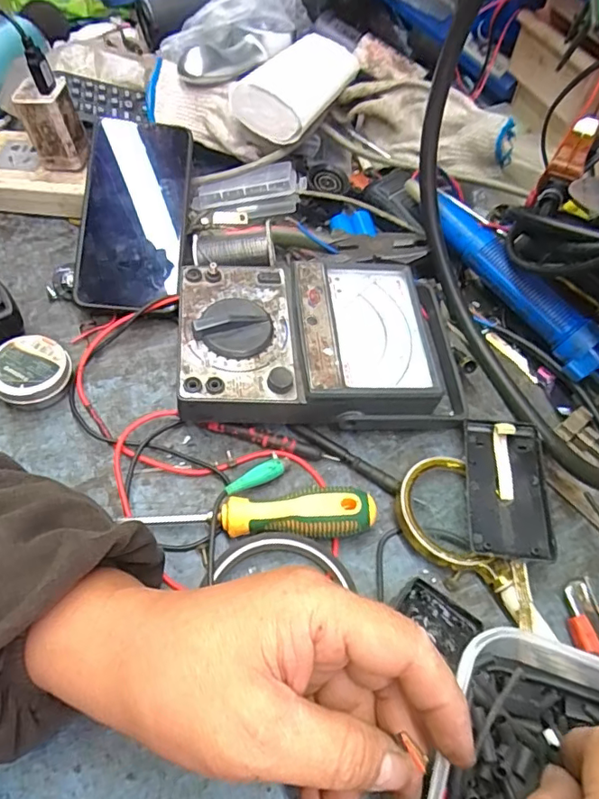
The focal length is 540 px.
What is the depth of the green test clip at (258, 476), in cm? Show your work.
Opposite edges: (225, 492), (284, 462)
Real size: about 4.1 cm
Size in pixels = sqrt((284 - 225)^2 + (492 - 462)^2) = 66 px
Depth = focal length * real size / size in pixels = 540 * 4.1 / 66 = 33.5 cm
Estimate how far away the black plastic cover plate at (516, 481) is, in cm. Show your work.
Opposite edges: (500, 422), (515, 559)
Real size: about 8.4 cm
Size in pixels = sqrt((515 - 500)^2 + (559 - 422)^2) = 138 px
Depth = focal length * real size / size in pixels = 540 * 8.4 / 138 = 32.9 cm
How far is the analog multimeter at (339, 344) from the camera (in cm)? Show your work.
Opposite edges: (178, 345), (452, 351)
Real size: about 18.7 cm
Size in pixels = sqrt((452 - 178)^2 + (351 - 345)^2) = 274 px
Depth = focal length * real size / size in pixels = 540 * 18.7 / 274 = 36.9 cm
